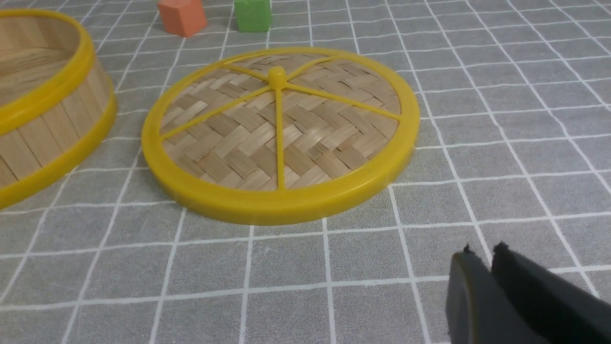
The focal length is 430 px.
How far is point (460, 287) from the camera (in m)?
0.095
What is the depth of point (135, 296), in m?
0.259
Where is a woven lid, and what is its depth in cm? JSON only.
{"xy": [340, 99], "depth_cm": 34.2}
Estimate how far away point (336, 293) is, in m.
0.252
